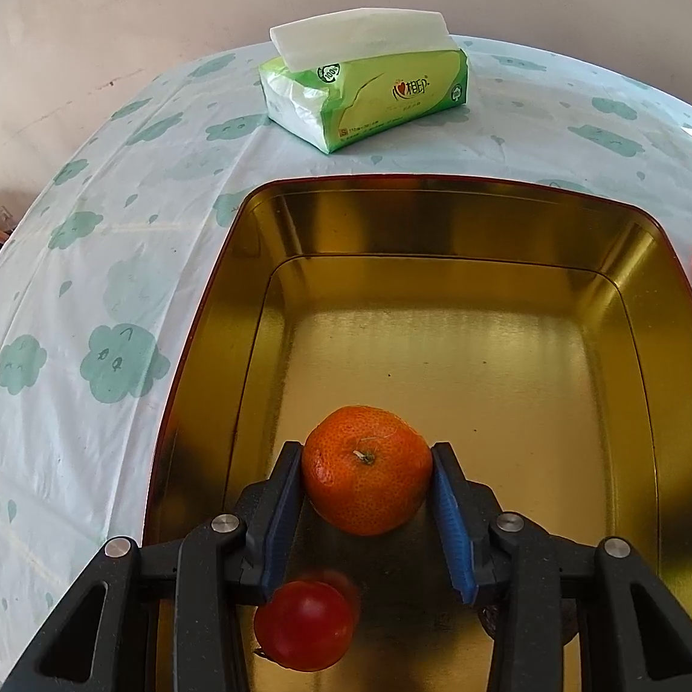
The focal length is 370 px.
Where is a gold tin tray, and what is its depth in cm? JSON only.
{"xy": [490, 231], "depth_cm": 14.9}
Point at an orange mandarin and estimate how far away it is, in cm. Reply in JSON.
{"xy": [367, 469], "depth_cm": 9.8}
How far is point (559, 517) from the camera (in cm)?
11.7
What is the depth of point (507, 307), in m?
0.157
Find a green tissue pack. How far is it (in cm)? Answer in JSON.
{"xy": [370, 98], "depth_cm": 19.7}
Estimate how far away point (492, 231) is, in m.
0.150
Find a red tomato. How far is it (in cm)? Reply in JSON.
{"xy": [306, 627], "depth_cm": 8.6}
